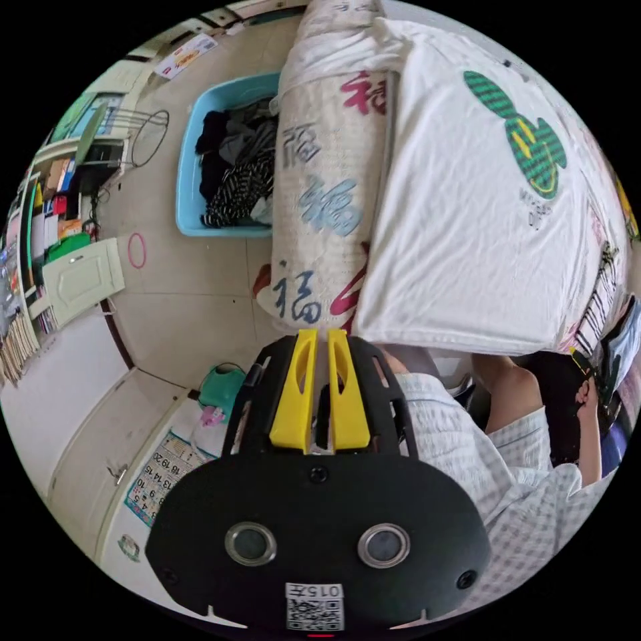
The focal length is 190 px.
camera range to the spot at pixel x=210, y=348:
109 centimetres
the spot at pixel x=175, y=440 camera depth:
81 centimetres
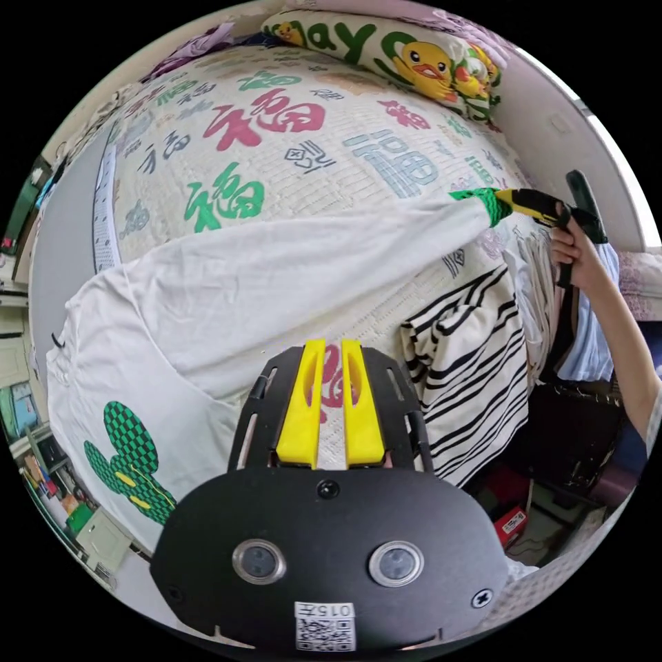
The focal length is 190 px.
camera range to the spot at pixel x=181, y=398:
23 centimetres
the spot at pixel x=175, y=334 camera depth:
23 centimetres
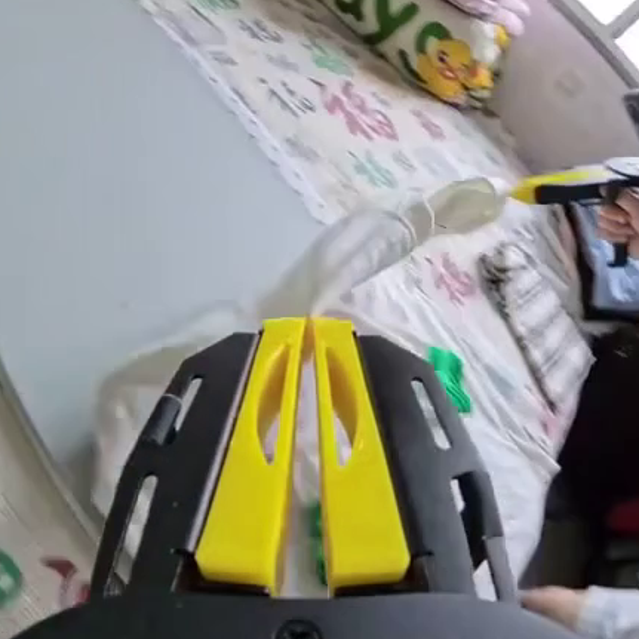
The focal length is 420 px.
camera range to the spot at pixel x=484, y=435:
62 centimetres
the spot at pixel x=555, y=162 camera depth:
163 centimetres
